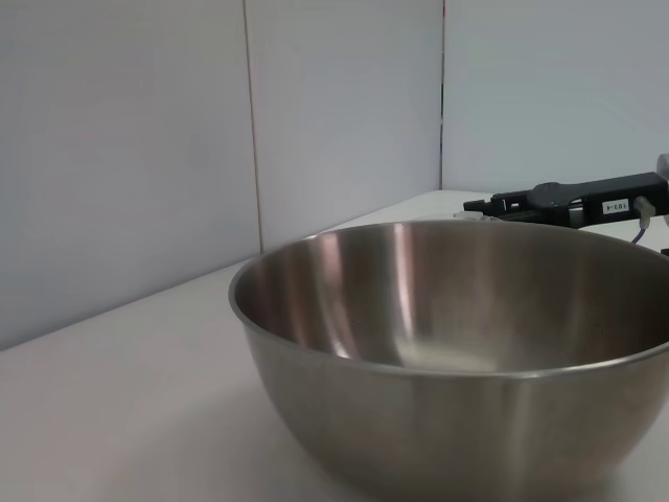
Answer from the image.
Query: Could you estimate how far the spot at pixel (333, 104) is from the camera in inches? Leave out the unit.
Result: 29.3
Query: What's the distance from my viewpoint to the spot at pixel (494, 457) in inches? Leave out the unit.
Result: 9.0
Query: Order the spot at pixel (286, 398) and the spot at pixel (263, 258) by distance to the camera: which is closest?
Result: spot at pixel (286, 398)
Query: I need to know if the spot at pixel (119, 447) is closer than 6 in to the camera.
Result: No
